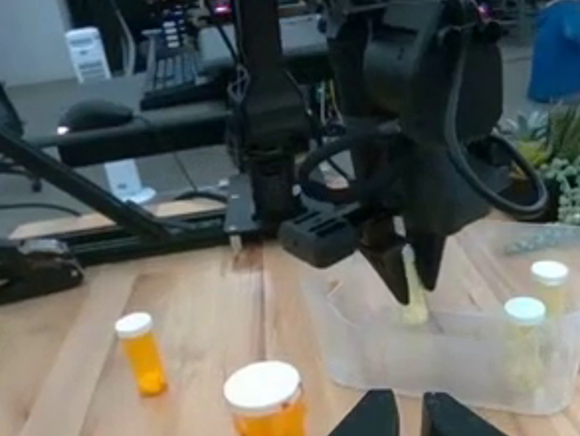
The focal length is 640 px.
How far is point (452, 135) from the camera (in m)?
0.35
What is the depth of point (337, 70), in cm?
40.9
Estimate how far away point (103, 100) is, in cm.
107.6
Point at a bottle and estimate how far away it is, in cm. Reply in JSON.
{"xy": [135, 333], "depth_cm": 46.6}
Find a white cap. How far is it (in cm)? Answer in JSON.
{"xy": [264, 383], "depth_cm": 37.1}
